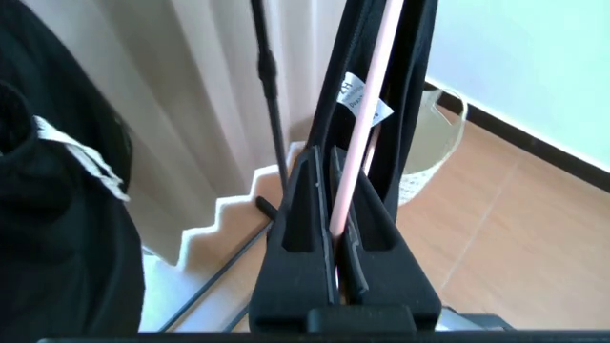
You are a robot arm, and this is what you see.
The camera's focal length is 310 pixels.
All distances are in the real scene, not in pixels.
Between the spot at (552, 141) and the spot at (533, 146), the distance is 0.07 m.
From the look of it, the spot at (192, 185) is 0.99 m from the camera.
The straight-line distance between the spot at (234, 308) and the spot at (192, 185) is 0.46 m.
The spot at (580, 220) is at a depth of 1.21 m.
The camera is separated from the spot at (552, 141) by 1.27 m.
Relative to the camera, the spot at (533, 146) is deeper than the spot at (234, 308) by 0.25 m.
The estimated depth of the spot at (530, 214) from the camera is 1.23 m.
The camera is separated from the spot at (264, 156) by 1.30 m.
